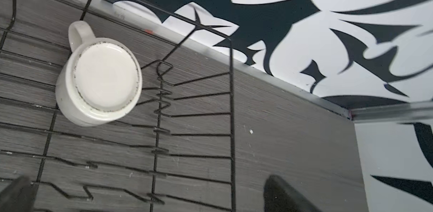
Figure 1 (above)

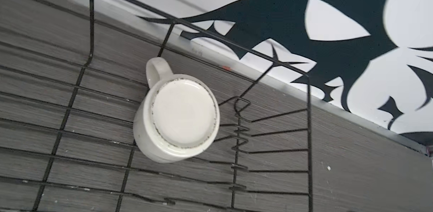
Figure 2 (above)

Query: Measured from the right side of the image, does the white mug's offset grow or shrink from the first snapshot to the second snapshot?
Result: Shrink
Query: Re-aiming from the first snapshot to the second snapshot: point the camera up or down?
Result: Up
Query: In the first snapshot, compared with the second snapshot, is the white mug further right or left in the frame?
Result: Left
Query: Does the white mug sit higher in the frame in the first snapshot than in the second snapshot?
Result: Yes
